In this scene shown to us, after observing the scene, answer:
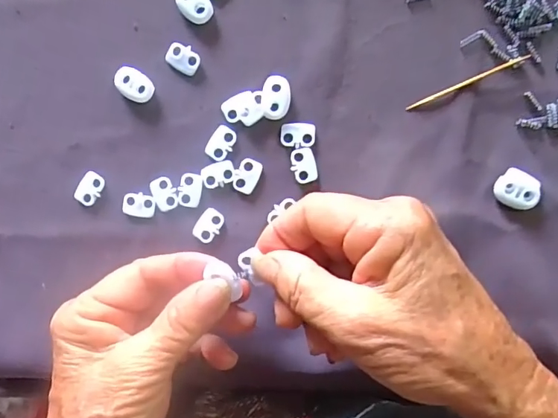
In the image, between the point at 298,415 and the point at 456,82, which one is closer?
the point at 456,82

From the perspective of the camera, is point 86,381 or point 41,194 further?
point 41,194

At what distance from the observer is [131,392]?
7.91 inches

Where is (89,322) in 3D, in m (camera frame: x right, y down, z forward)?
(-0.087, 0.052, 0.215)

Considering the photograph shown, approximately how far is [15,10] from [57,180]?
0.098 m

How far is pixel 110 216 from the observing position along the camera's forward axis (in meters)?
0.268

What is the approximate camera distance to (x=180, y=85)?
26.0 cm

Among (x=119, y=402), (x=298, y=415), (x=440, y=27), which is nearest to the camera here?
(x=119, y=402)

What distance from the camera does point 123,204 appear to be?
0.872ft

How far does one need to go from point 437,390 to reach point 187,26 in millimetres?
212

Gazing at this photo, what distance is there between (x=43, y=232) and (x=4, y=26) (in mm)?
119

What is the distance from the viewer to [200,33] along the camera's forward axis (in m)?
0.258

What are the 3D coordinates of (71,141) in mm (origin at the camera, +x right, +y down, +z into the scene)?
(-118, -38, 264)

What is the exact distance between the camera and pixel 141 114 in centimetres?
26.2

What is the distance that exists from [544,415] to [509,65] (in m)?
0.166

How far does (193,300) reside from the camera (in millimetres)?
217

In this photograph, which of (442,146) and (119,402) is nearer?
(119,402)

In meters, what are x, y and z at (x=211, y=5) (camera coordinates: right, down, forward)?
(-0.036, -0.109, 0.254)

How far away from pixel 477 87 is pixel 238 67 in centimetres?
12.6

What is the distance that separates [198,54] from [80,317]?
14.9 cm

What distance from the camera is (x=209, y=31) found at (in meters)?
0.258

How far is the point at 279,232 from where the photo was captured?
0.214m

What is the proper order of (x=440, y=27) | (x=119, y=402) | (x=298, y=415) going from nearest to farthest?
(x=119, y=402) → (x=440, y=27) → (x=298, y=415)
